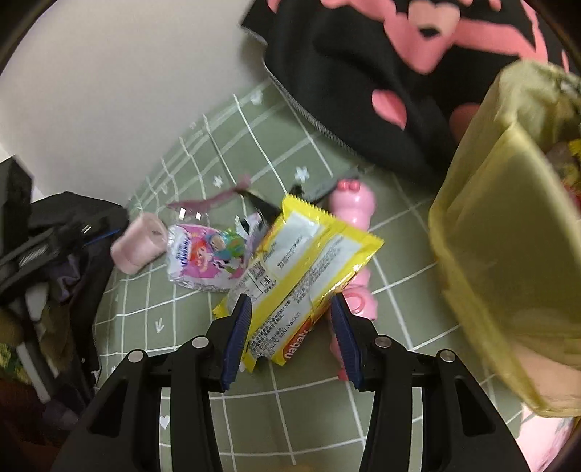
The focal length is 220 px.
Operator: Camera distance of the pink roll at pixel x=140, y=241 in centimetres?
Robot: 20.7cm
Operator: please estimate depth for the pink plastic toy at pixel x=354, y=203
I need it in centimetres.
Robot: 16.1cm
Operator: Tell me the distance from the viewpoint to the yellow wafer wrapper at pixel x=301, y=265. I need it in centimetres.
Robot: 14.5cm
Operator: Now determine: the pink strip at pixel x=218, y=200 or the spot at pixel x=187, y=229, which is farther from the camera?
Robot: the pink strip at pixel x=218, y=200
Operator: Camera-to-spot at pixel x=239, y=345 range in centimetres?
Robot: 9.2cm
